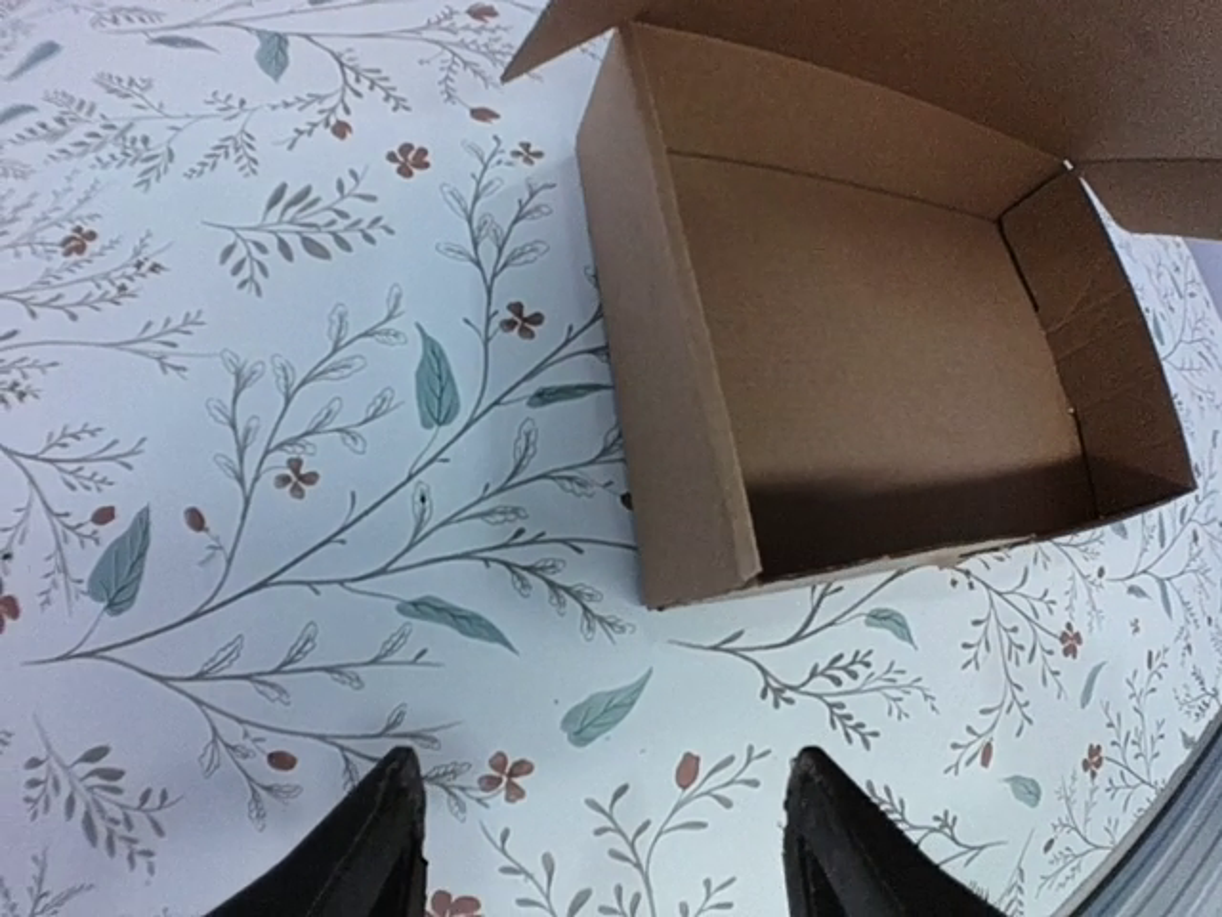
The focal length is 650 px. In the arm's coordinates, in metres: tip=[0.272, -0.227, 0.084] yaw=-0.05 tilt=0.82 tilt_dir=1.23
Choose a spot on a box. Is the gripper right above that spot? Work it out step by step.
Box: pixel (884, 358)
Going straight down, the gripper lands at: (516, 734)
Error right in the image ≈ 0.143 m
Error up in the image ≈ 0.138 m
Image right, in the arm's axes = (cos(yaw), sin(yaw)) = (cos(-0.05), sin(-0.05)) = (0.999, -0.050)
Image up, in the arm's axes = (-sin(yaw), cos(yaw)) = (0.050, 0.999)
Move = error right × image right + error up × image up = 0.143 × (0.999, -0.050) + 0.138 × (0.050, 0.999) = (0.150, 0.131) m
New position = tip + move = (0.272, -0.227) + (0.150, 0.131) = (0.422, -0.096) m
Length of the move = √(0.150² + 0.131²) = 0.199 m
Lined up (within 0.02 m)? 0.199 ≥ 0.02, so no
